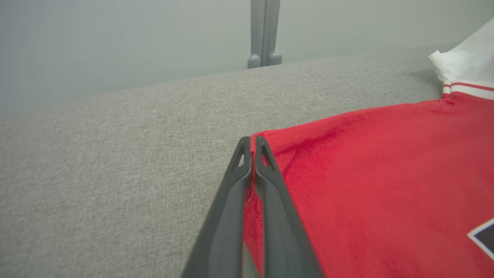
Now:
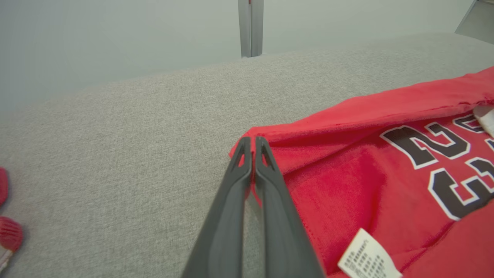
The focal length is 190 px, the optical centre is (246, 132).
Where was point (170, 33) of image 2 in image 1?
[169, 26]
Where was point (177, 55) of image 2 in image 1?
[177, 52]
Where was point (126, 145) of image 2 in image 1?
[97, 231]
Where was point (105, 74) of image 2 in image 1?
[94, 72]
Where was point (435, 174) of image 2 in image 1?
out of view
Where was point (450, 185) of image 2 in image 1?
out of view
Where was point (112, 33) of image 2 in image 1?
[100, 25]
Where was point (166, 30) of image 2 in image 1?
[164, 23]
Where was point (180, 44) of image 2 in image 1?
[181, 39]
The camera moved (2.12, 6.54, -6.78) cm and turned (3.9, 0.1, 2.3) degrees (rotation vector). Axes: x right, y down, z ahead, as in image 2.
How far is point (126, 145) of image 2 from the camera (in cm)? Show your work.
Same point in image 1: (97, 231)
Lens distortion: too large to triangulate
Depth by eye ~ 18.5 cm
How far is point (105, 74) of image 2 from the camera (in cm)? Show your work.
Same point in image 1: (94, 72)
Lens distortion: small
Corrected for the turn = (94, 72) rotated by (-3.9, -0.1, -2.3) degrees = (94, 92)
Shift in y = 92 - 74 = 18 px
Pixels from centre = 92 - 132 = -40 px
Depth = (focal length * move down - pixels from centre * move ahead) / shift = (190 * 6.54 - (-40) * (-6.78)) / 18 = (1242.6 - 271.2) / 18 = 971.4 / 18 = 54.0 cm
